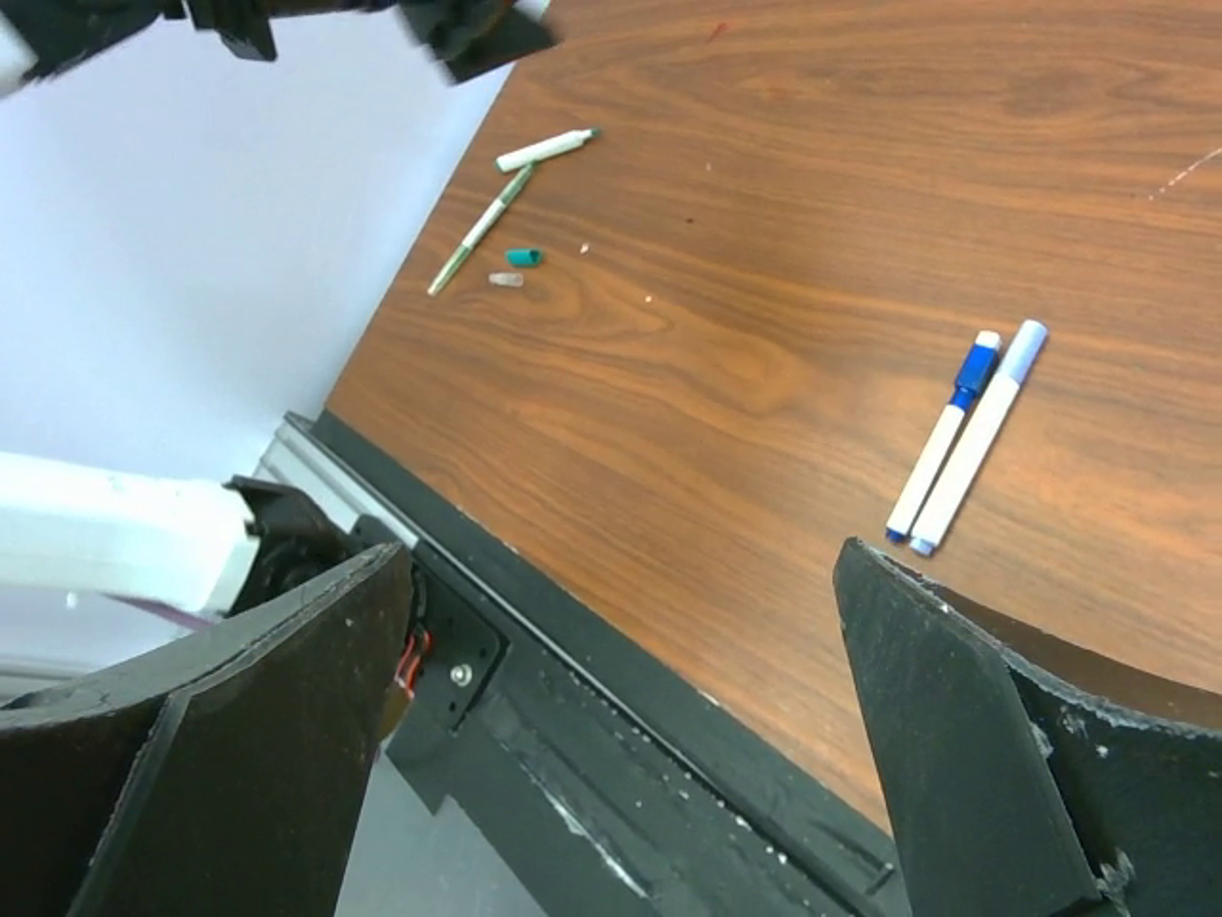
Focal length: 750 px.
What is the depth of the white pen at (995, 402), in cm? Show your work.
Physical span ≈ 12.2 cm
Edge pixels: (918, 550), (1038, 322)
Span in pixels = √((1038 − 918)² + (550 − 322)²) = 258 px
Distance from the camera = focal length × physical span / span in pixels = 750 × 12.2 / 258 = 35.5 cm
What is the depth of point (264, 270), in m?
0.662
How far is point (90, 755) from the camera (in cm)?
6.2
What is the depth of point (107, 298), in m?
0.593
